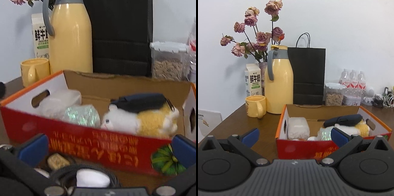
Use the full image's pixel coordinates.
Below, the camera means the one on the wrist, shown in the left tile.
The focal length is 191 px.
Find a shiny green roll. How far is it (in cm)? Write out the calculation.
Position in the image: (82, 116)
Endpoints: (64, 113), (99, 116)
Size in the image = √((99 − 64)² + (116 − 113)²) = 35 px
True size ≈ 5.8 cm
Distance from the camera = focal length × true size ÷ size in the image = 191 × 5.8 ÷ 35 = 31.7 cm
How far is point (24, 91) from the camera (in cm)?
35.2
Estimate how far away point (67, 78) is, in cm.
49.1
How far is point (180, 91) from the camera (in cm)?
41.4
